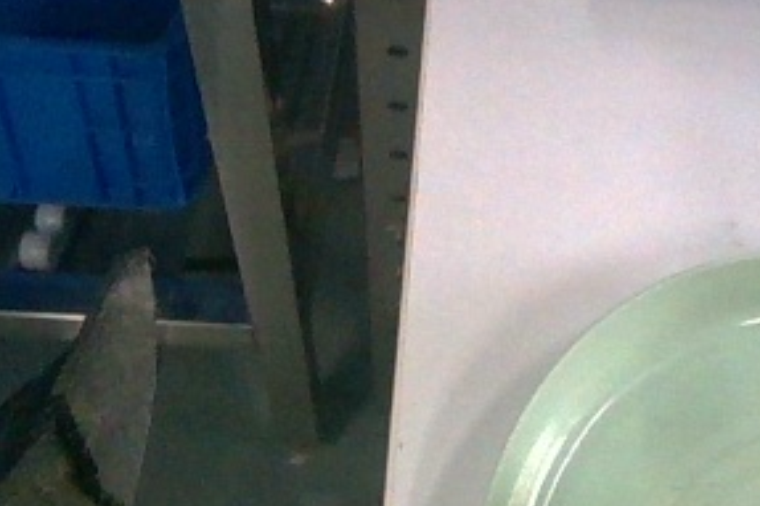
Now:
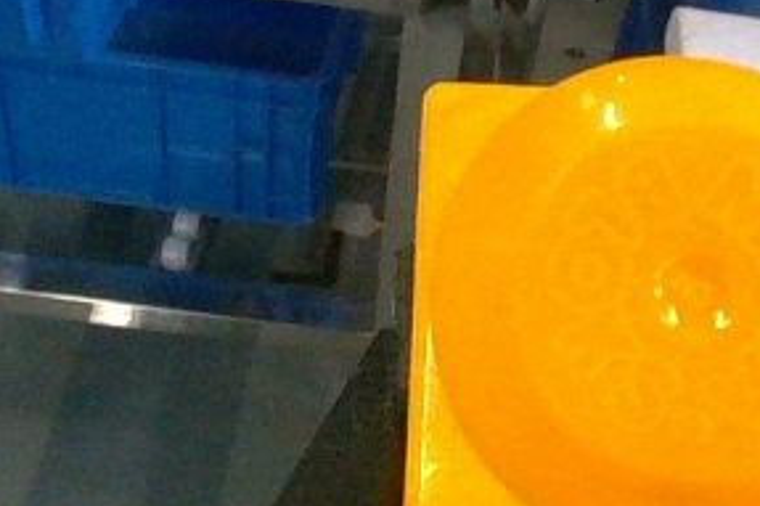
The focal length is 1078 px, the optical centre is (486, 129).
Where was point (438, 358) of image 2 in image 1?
moved
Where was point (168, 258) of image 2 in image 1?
[29, 256]
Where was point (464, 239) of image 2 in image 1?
moved
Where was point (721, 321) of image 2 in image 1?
moved
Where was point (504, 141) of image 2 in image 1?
moved
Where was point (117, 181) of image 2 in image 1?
out of view
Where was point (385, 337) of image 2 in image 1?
on the gripper
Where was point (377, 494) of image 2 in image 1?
on the gripper
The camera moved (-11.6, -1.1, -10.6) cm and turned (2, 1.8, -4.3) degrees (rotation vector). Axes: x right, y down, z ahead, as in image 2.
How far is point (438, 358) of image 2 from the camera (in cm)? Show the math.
In image 1: it moved, so can't triangulate
Depth by eye ≈ 7.0 cm
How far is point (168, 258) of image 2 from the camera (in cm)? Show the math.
In image 1: (29, 256)
Lens distortion: small
Corrected for the turn = (29, 256) rotated by (-2, -1.8, 4.3) degrees = (-23, 260)
Shift in x = -23 − 168 = -191 px
Pixels from centre = -23 − 486 = -509 px
Depth = (focal length × move right − pixels from centre × move ahead) / shift = (1078 × (-11.6) − (-509) × (-10.6)) / (-191) = (-12504.8 − 5395.4) / (-191) = -17900.2 / (-191) = 93.7 cm
